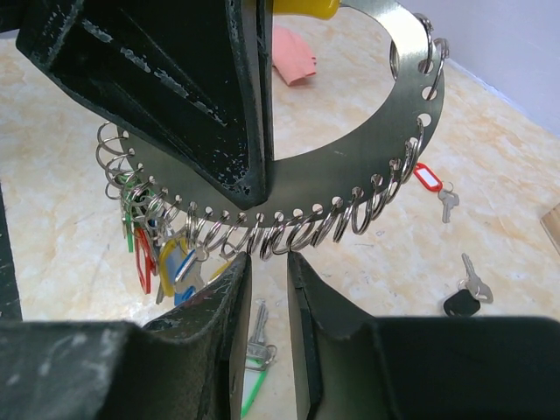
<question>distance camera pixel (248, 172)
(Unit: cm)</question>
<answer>12.2 centimeters</answer>
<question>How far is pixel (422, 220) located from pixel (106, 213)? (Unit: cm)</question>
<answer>32.1 centimeters</answer>
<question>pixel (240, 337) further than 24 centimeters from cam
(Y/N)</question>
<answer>N</answer>
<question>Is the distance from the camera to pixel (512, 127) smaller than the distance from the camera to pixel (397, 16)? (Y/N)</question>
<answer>N</answer>
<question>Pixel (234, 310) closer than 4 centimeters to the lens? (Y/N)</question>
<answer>N</answer>
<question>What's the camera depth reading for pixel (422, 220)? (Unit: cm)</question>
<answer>37.0 centimeters</answer>
